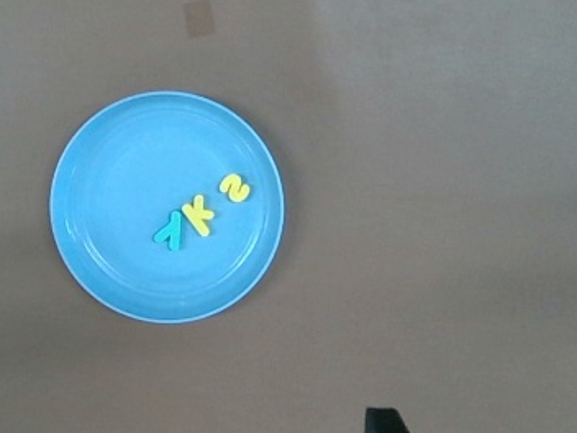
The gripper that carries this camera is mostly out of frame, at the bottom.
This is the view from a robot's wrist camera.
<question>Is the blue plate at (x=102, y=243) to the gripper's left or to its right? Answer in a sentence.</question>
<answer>The answer is left.</answer>
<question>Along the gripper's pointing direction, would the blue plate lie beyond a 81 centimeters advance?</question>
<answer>No</answer>
